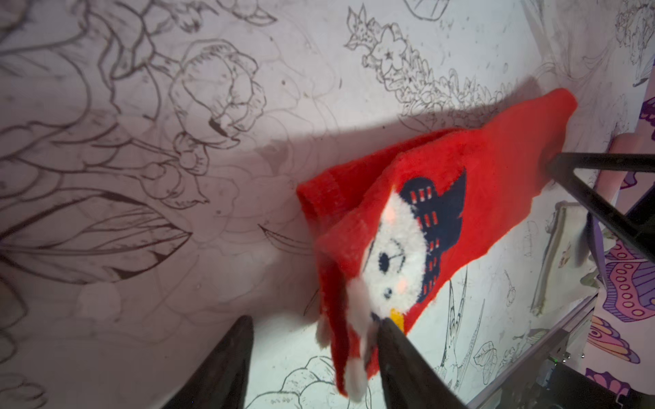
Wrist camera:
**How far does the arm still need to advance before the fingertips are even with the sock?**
2.1cm

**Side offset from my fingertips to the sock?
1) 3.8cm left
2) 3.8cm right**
2

